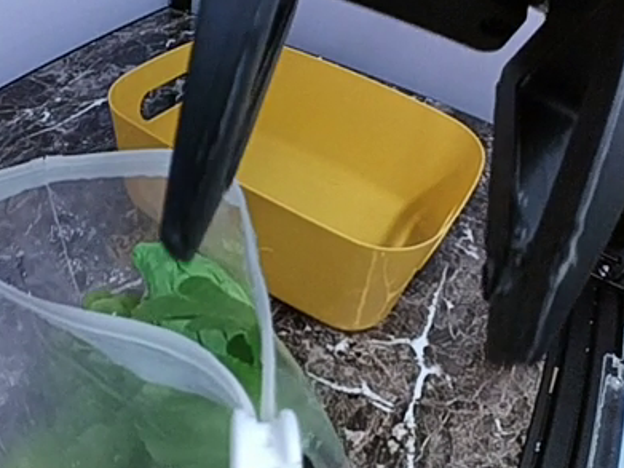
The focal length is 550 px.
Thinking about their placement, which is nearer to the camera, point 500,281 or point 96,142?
point 500,281

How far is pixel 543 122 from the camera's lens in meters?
0.106

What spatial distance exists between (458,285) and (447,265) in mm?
25

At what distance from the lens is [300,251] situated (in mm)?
382

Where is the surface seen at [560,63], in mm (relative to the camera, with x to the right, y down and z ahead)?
(50, -33, 98)

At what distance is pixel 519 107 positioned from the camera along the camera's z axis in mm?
108

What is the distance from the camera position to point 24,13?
0.629m

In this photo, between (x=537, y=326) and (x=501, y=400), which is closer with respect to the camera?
(x=537, y=326)

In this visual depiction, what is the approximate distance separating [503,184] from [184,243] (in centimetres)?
6.2

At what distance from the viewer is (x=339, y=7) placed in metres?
0.801

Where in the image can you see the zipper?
[93, 317]

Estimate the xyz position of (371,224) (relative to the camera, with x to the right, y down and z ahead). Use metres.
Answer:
(0.058, -0.009, 0.539)

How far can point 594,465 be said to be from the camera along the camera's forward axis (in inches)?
14.88

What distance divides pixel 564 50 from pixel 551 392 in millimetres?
416

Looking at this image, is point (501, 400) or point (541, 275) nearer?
point (541, 275)

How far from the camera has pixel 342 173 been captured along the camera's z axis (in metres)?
0.577

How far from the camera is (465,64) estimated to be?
2.520ft

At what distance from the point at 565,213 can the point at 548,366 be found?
43.1 centimetres
